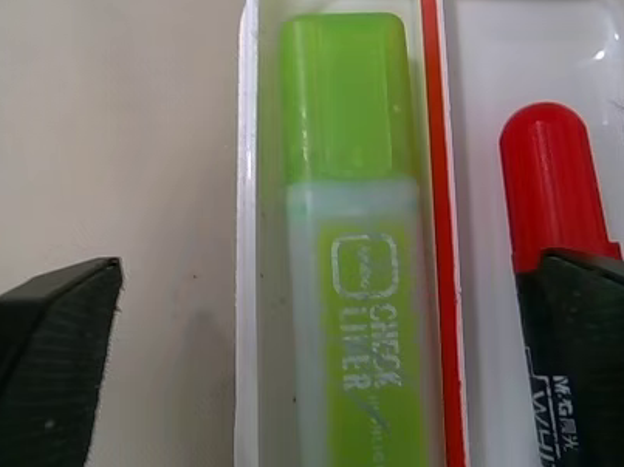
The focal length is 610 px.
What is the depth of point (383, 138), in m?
0.116
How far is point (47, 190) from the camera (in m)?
0.131
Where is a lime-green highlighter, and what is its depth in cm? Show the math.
Location: (366, 374)
Edge pixels: (293, 307), (427, 299)
Size in pixels = √((427 − 293)² + (307 − 299)²) = 134 px
True size ≈ 2.5 cm
Distance from the camera = focal length × true size ÷ size in pixels = 610 × 2.5 ÷ 134 = 11.4 cm
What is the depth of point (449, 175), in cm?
11.8
